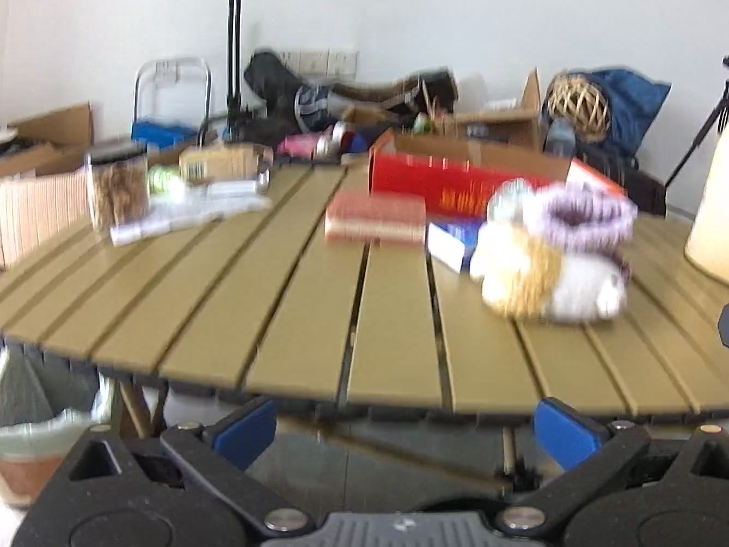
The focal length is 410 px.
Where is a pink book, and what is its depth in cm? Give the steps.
Position in the image: (378, 218)
Edges: (326, 213), (427, 221)
Apparent span = √((427 - 326)² + (221 - 213)²) = 101 px
True span ≈ 9.9 cm
Depth = focal length × true span / apparent span = 410 × 9.9 / 101 = 40.2 cm
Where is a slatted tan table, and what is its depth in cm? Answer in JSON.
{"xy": [301, 319], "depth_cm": 28.3}
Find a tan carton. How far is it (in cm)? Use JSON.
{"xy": [220, 161], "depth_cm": 56.0}
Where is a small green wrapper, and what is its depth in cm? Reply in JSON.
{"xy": [165, 180], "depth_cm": 49.8}
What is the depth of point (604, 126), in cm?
99.0
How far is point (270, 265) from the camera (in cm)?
34.9
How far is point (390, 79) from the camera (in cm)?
109.6
